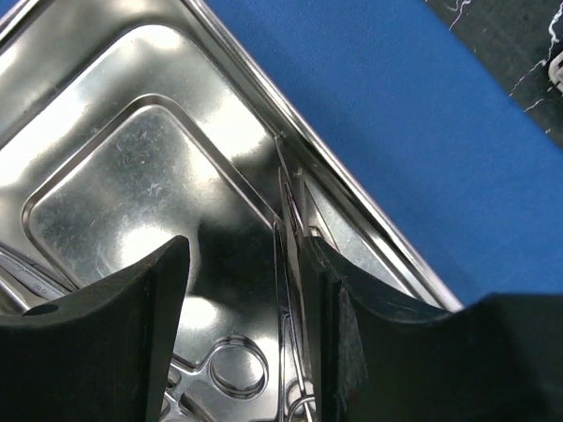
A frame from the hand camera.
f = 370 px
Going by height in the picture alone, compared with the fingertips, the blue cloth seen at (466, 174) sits higher.
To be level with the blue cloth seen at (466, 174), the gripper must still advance 1.2 inches.
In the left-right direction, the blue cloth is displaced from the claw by 4.0 inches to the right.
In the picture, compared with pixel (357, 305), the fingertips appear higher.
